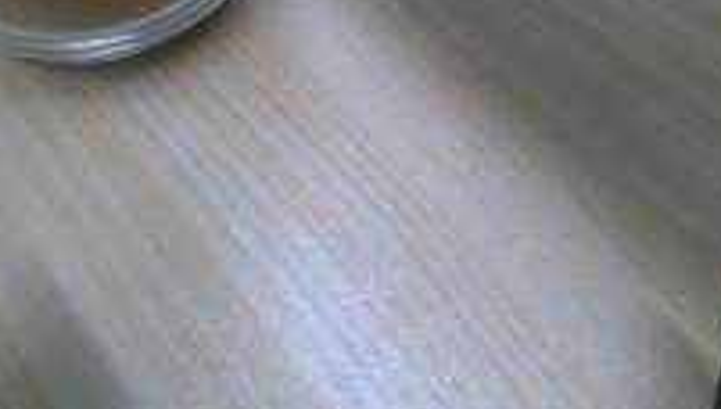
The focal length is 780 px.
Measure how far the surface at [310, 159] and the surface at [364, 95] are from each other. Round it.
Answer:
2 centimetres
What is the distance between the camera and the surface at [310, 159]? Round it.
Answer:
15 centimetres
which one is more distant the surface at [245, 52] or the surface at [242, 256]
Answer:
the surface at [245, 52]
Guess how far the surface at [281, 19] is from the lens. Round it.
Answer:
17 centimetres
I'd like the distance from the camera to the surface at [600, 342]. Round it.
Answer:
14 centimetres
which is deeper the surface at [493, 342] or the surface at [364, 95]
Answer:
the surface at [364, 95]
